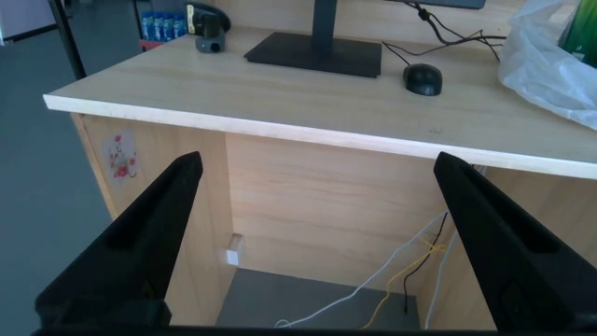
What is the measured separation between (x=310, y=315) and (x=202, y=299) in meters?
0.398

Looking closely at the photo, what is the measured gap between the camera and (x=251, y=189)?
3.165 ft

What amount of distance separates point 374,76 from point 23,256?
1654 millimetres

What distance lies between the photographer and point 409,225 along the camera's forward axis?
3.155 ft

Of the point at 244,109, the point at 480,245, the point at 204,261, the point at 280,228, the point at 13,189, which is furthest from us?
the point at 13,189

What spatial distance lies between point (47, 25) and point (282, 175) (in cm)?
77.2

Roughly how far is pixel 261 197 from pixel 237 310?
1.459 feet

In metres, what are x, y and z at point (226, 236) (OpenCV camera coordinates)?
(-0.242, 0.214, 1.025)

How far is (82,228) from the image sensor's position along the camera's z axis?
138.6cm

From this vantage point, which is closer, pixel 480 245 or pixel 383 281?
pixel 480 245

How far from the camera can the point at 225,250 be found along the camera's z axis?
3.400ft

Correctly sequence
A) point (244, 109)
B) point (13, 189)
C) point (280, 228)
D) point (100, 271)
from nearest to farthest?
point (100, 271), point (244, 109), point (280, 228), point (13, 189)

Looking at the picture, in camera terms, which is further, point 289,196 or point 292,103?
point 289,196

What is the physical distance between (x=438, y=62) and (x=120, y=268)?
1.988 ft

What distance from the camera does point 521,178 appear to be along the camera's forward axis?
0.653m

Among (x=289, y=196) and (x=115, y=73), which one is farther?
(x=289, y=196)

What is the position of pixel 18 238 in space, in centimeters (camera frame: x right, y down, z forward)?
(-127.6, 29.6, 137.2)

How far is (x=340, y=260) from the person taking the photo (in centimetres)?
110.6

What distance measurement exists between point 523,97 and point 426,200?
20.57 inches

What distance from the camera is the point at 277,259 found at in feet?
3.800

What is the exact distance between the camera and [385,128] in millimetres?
344

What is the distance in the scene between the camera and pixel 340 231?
1.019 metres

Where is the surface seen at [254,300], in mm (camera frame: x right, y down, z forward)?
(-161, 468, 1118)
